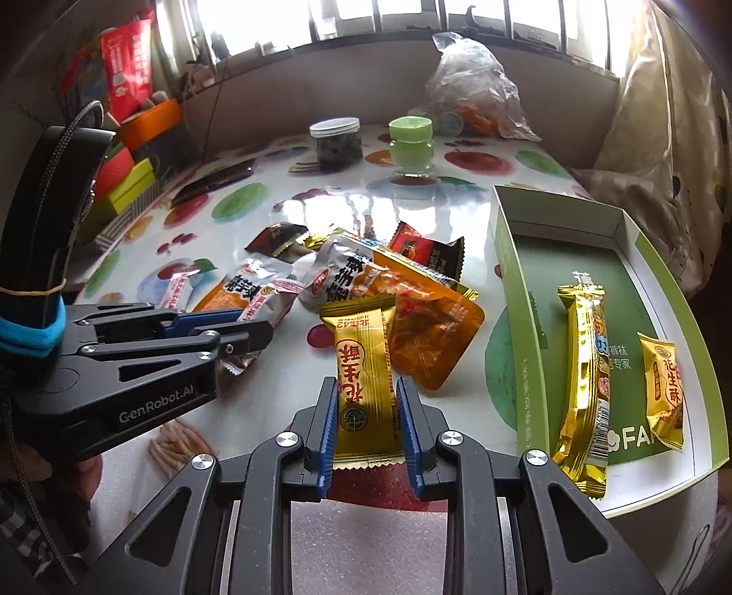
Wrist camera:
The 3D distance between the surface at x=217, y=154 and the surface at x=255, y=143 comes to 115 millimetres.
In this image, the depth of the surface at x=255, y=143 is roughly 547 millimetres.
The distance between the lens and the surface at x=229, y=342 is 128 millimetres.
